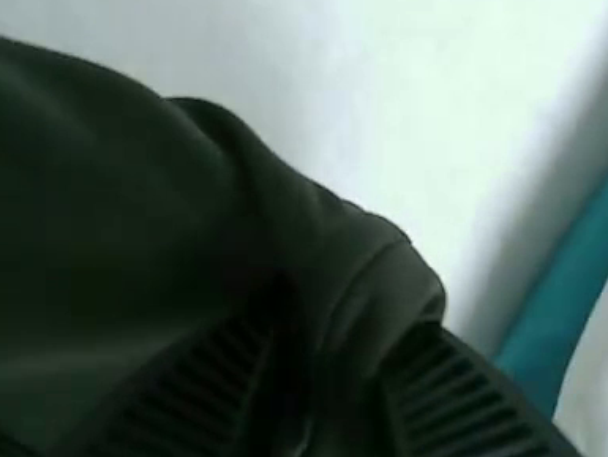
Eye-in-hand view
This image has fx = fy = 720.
In this image, the depth of the surface at <534, 416> is roughly 9.4 cm.
The camera's distance to the surface at <580, 8> comes out to 17.5 cm.
The estimated distance from the surface at <570, 239> to the surface at <422, 130> is 4.7 cm.
Taking depth into account, the surface at <185, 67> and the surface at <553, 225> are 10.1 cm apart.
The surface at <553, 225> is at a depth of 18.4 cm.
The distance from the surface at <580, 8> to the surface at <580, 421> is 9.9 cm.
From where the picture was taken, the surface at <580, 421> is about 15.3 cm away.
The surface at <422, 130> appears at a camera distance of 17.6 cm.
